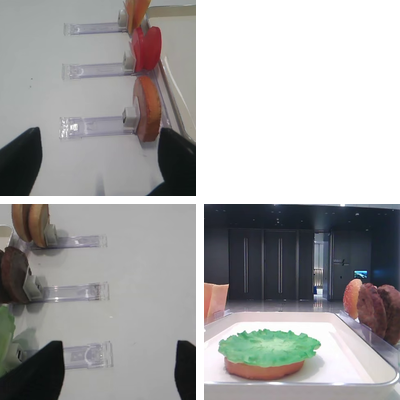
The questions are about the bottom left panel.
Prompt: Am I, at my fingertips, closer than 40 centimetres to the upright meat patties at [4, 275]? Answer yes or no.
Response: Yes

